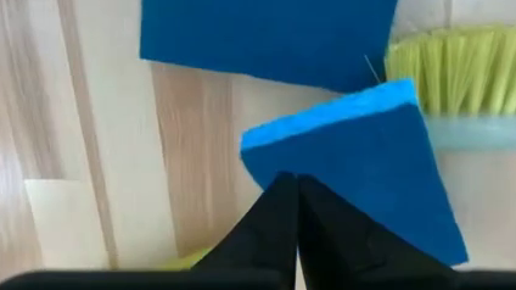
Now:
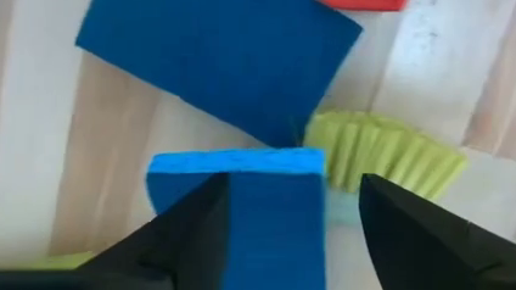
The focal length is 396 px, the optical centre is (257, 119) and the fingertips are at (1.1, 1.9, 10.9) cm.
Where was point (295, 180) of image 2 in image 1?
[387, 115]
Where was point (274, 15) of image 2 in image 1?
out of view
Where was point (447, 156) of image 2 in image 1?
out of view
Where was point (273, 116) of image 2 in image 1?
[344, 63]
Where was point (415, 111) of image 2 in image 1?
[502, 8]
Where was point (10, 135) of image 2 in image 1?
[114, 158]
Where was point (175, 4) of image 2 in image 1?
out of view
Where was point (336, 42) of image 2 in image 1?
out of view
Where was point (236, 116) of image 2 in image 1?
[307, 75]
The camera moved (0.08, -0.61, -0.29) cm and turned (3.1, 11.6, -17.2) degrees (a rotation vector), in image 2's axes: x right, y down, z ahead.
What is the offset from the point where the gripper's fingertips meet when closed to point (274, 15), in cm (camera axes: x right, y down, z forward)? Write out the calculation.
Same point in image 1: out of view, so can't triangulate
Depth ≈ 16.5 cm
Right of the camera = (x − centre x) × depth / focal length = (274 − 257) × 16.5 / 396 = 0.7 cm
Down from the camera = (y − centre y) × depth / focal length = (15 − 119) × 16.5 / 396 = -4.3 cm
Offset = (right, down, depth) − fingertips = (0.7, -4.3, 16.5) − (1.1, 1.9, 10.9) = (-0.4, -6.2, 5.6) cm
Would the fingertips close on that exact spot? no
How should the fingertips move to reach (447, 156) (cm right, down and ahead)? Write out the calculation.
Same point in image 1: out of view, so can't triangulate
Depth ≈ 16.6 cm
Right of the camera = (x − centre x) × depth / focal length = (447 − 257) × 16.6 / 396 = 8.0 cm
Down from the camera = (y − centre y) × depth / focal length = (156 − 119) × 16.6 / 396 = 1.6 cm
Offset = (right, down, depth) − fingertips = (8.0, 1.6, 16.6) − (1.1, 1.9, 10.9) = (6.9, -0.3, 5.7) cm
Would the fingertips close on that exact spot? no
